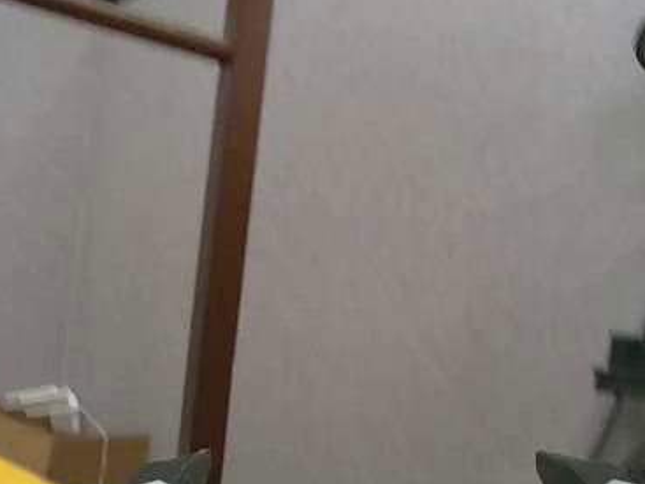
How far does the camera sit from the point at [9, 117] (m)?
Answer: 2.3 meters
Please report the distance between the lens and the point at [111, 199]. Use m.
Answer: 2.4 meters
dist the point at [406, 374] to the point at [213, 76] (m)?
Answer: 1.1 meters
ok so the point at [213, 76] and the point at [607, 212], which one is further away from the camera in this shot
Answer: the point at [213, 76]
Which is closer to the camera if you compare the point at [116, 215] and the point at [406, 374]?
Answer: the point at [406, 374]
